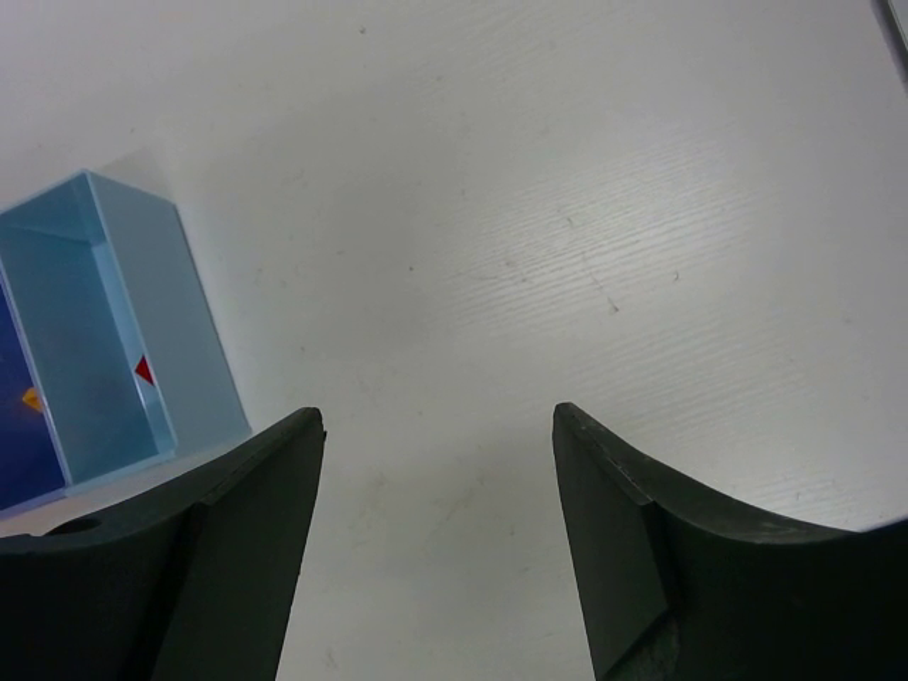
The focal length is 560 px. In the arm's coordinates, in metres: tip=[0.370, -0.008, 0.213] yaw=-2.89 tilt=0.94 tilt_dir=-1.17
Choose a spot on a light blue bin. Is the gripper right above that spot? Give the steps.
Light blue bin: at (102, 284)
Going straight down, the gripper lands at: (513, 392)
Offset right in the image ~ -0.278 m
Offset up in the image ~ 0.075 m
Image right, in the arm's axes = (cos(yaw), sin(yaw)) = (cos(-2.89), sin(-2.89)) = (-0.969, -0.249)
Image up, in the arm's axes = (-sin(yaw), cos(yaw)) = (0.249, -0.969)
Move = offset right * image right + offset up * image up = -0.278 * (-0.969, -0.249) + 0.075 * (0.249, -0.969) = (0.288, -0.003) m
Target = tip + move = (0.370, -0.008) + (0.288, -0.003) = (0.658, -0.011) m
Distance to move = sqrt(0.288**2 + (-0.003)**2) = 0.288 m
Lined up (within 0.02 m)? 0.288 >= 0.02, so no
